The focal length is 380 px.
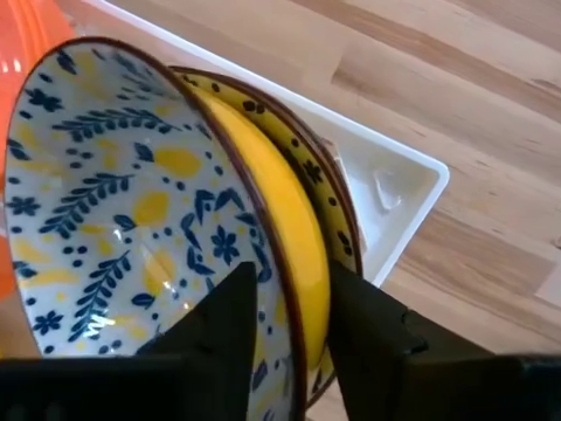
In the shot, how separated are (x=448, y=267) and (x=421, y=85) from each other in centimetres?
15.9

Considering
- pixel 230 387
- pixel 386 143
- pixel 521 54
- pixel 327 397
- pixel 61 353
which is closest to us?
pixel 230 387

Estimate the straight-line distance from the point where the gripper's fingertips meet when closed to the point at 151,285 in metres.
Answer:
0.07

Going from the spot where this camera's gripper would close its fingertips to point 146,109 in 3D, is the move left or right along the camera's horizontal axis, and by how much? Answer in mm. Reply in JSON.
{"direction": "left", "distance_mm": 46}

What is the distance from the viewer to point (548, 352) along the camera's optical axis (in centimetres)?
36.1

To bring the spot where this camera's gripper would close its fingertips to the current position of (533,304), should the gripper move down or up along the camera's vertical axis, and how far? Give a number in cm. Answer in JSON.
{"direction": "down", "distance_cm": 6.6}

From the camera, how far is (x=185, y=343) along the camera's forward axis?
0.06 meters

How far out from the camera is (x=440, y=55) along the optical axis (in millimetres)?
304

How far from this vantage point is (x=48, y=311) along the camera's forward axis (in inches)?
5.15

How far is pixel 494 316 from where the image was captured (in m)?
0.36

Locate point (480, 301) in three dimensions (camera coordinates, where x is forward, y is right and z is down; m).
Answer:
(0.353, 0.180, 0.082)

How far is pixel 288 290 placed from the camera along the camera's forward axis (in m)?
0.08

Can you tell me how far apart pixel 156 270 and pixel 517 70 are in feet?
1.01

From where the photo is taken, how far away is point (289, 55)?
311 mm

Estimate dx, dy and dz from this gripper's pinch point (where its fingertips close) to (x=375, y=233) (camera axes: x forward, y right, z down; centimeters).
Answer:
(8.4, 4.4, -0.7)

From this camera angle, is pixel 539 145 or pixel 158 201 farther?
pixel 539 145

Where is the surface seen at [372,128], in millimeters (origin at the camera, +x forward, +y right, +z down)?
(321, 76, -69)

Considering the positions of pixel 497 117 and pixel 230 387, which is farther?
pixel 497 117

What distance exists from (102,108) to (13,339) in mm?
415

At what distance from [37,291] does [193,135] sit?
8.0cm

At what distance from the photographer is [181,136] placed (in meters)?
0.12

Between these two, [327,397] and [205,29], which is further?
[327,397]

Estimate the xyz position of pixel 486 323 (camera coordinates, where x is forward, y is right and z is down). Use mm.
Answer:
(358, 188, 103)

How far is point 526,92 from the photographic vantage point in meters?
0.31

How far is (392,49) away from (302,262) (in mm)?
274

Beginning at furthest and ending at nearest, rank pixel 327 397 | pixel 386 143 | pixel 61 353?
pixel 327 397, pixel 386 143, pixel 61 353

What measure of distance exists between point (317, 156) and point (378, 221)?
10.5cm
